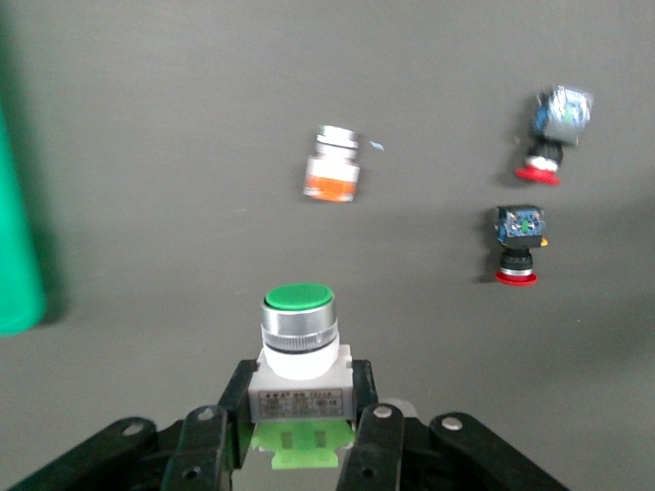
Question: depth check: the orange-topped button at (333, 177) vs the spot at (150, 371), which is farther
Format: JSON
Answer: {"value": "spot at (150, 371)"}

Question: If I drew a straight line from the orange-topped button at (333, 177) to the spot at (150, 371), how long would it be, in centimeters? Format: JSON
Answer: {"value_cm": 30.5}

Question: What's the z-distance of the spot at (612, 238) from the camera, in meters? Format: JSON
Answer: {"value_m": 0.400}

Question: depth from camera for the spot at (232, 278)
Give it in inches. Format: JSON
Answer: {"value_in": 16.2}

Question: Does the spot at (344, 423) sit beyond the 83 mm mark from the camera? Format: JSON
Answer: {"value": true}

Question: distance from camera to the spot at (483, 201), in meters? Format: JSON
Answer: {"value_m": 0.386}

